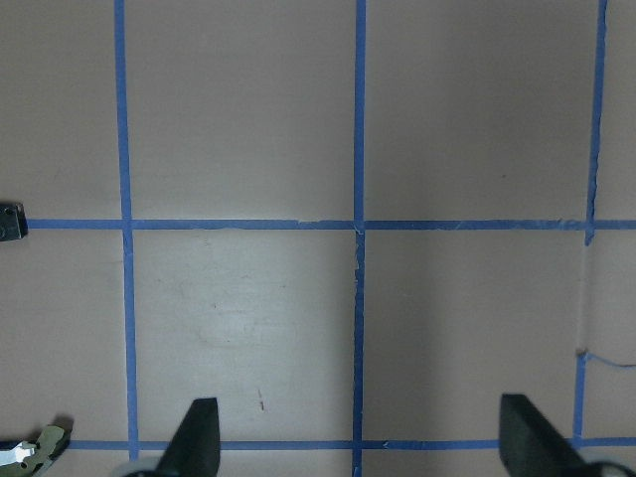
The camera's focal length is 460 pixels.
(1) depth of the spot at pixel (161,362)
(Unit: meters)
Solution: 0.490
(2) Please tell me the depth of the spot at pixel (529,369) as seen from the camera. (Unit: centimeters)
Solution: 49.7
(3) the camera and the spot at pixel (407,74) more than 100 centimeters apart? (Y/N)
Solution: N
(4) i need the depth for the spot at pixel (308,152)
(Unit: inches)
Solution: 18.6
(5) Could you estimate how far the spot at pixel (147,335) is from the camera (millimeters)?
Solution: 487
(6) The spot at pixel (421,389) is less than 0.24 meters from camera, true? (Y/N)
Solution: N
